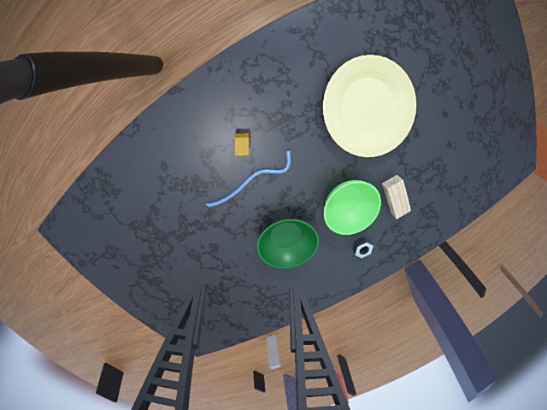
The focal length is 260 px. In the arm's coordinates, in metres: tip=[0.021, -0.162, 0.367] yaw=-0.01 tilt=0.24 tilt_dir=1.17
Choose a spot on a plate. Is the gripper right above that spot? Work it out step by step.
Plate: at (369, 106)
Where the gripper would land: (245, 128)
Gap right in the picture ≈ 0.207 m
Gap up in the picture ≈ 0.046 m
Picture right, in the arm's axes = (cos(yaw), sin(yaw)) = (cos(-0.01), sin(-0.01)) = (1.000, -0.010)
Picture up, in the arm's axes = (-sin(yaw), cos(yaw)) = (0.010, 1.000)
Move = gap right × picture right + gap up × picture up = 0.207 × (1.000, -0.010) + 0.046 × (0.010, 1.000) = (0.207, 0.044) m
Target = tip + move = (0.021, -0.162) + (0.207, 0.044) = (0.228, -0.118) m
Length of the move = √(0.207² + 0.044²) = 0.212 m
Lined up (within 0.02 m)? 0.212 ≥ 0.02, so no
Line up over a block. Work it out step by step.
Block: at (241, 143)
Where the gripper would land: (245, 128)
Gap right in the picture ≈ -0.007 m
Gap up in the picture ≈ -0.018 m
Picture right, in the arm's axes = (cos(yaw), sin(yaw)) = (cos(-0.01), sin(-0.01)) = (1.000, -0.010)
Picture up, in the arm's axes = (-sin(yaw), cos(yaw)) = (0.010, 1.000)
Move = gap right × picture right + gap up × picture up = -0.007 × (1.000, -0.010) + (-0.018) × (0.010, 1.000) = (-0.007, -0.018) m
Target = tip + move = (0.021, -0.162) + (-0.007, -0.018) = (0.014, -0.180) m
Length of the move = √((-0.007)² + (-0.018)²) = 0.019 m
Lined up to begin with (within 0.02 m)? 0.019 < 0.02, so yes
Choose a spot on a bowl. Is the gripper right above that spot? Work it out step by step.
Bowl: at (287, 243)
Where the gripper would land: (245, 128)
Gap right in the picture ≈ 0.079 m
Gap up in the picture ≈ -0.232 m
Picture right, in the arm's axes = (cos(yaw), sin(yaw)) = (cos(-0.01), sin(-0.01)) = (1.000, -0.010)
Picture up, in the arm's axes = (-sin(yaw), cos(yaw)) = (0.010, 1.000)
Move = gap right × picture right + gap up × picture up = 0.079 × (1.000, -0.010) + (-0.232) × (0.010, 1.000) = (0.077, -0.233) m
Target = tip + move = (0.021, -0.162) + (0.077, -0.233) = (0.098, -0.395) m
Length of the move = √(0.077² + (-0.233)²) = 0.245 m
Lined up (within 0.02 m)? 0.245 ≥ 0.02, so no
